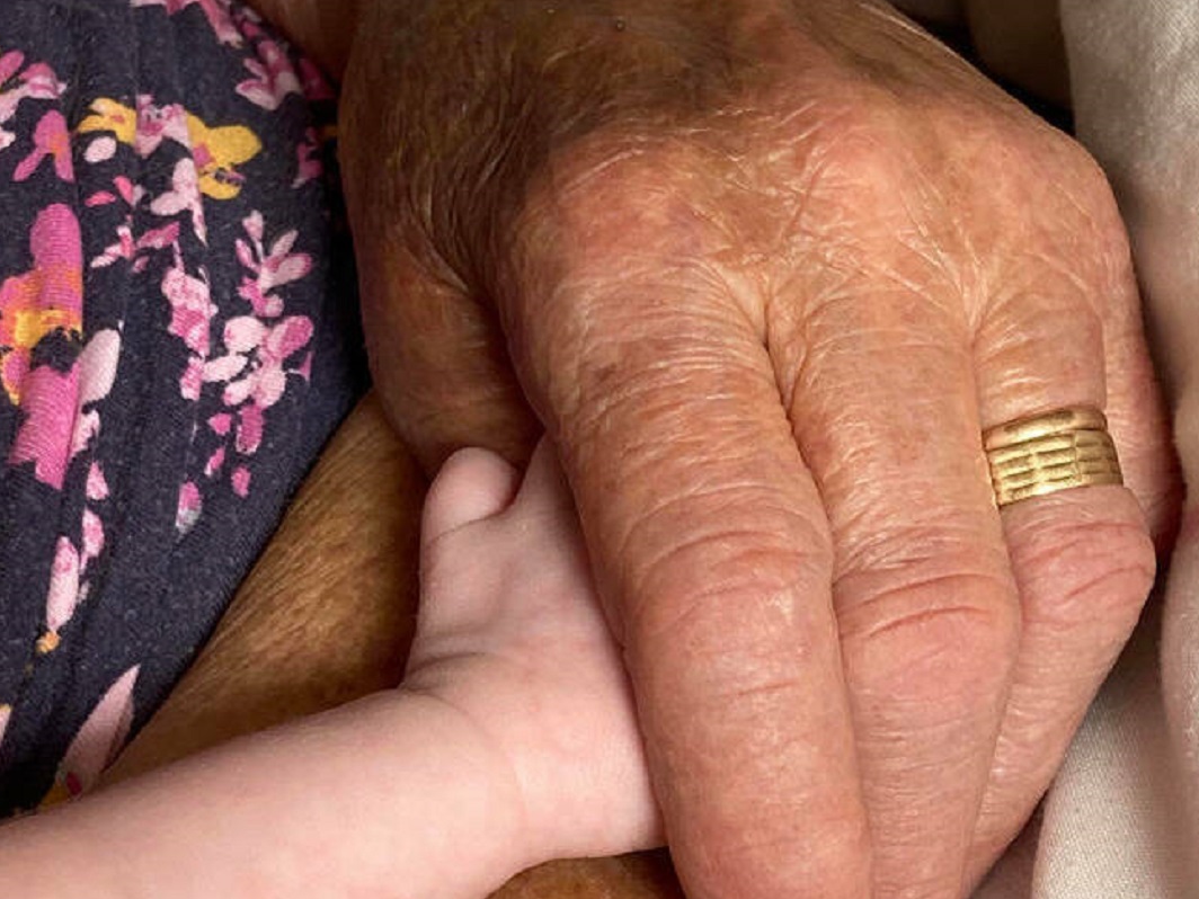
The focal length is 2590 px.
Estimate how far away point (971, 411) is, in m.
0.361
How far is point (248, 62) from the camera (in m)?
0.492
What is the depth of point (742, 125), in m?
0.370
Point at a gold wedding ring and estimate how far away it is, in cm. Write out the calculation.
Location: (1050, 454)
Edge pixels: (987, 463), (1112, 444)
Apparent size = √((1112 − 987)² + (463 − 444)²) = 126 px
Real size ≈ 1.8 cm
Depth = focal length × real size / apparent size = 2590 × 1.8 / 126 = 37.0 cm
